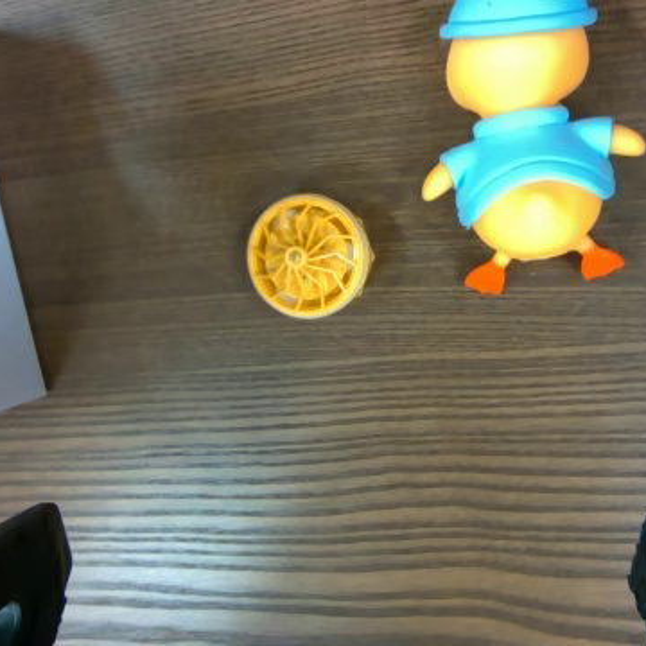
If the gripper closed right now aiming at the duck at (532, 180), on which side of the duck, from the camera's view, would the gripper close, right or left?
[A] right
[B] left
B

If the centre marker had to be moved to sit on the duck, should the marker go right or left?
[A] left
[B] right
B

